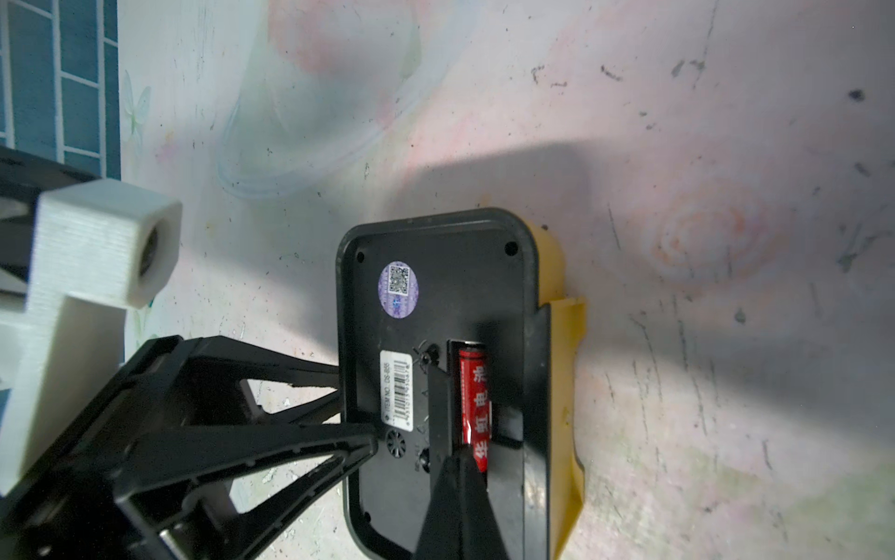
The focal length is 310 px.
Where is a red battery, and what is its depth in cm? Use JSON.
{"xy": [473, 374], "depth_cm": 11.7}
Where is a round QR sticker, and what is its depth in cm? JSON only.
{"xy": [399, 288], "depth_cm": 14.1}
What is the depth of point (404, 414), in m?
0.141
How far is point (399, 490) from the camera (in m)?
0.144
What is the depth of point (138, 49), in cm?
41.2
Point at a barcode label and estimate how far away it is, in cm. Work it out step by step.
Pixel: (396, 364)
Endpoints: (396, 352), (397, 427)
Apparent span = √((397 - 396)² + (427 - 352)²) = 75 px
Actual span ≈ 3.2 cm
Distance = focal length × actual span / apparent span = 310 × 3.2 / 75 = 13.2 cm
